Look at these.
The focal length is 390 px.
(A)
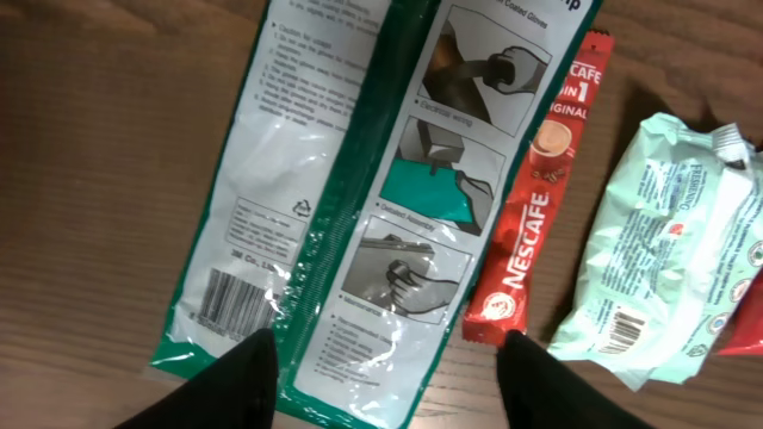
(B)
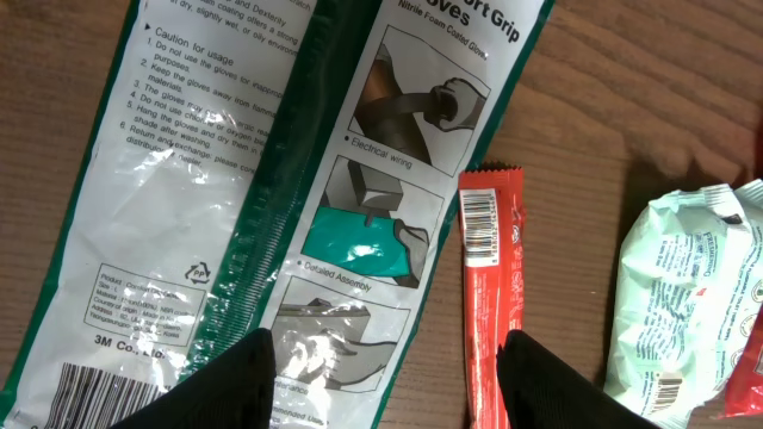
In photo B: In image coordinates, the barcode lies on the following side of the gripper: right.
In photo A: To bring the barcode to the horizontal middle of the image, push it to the right.
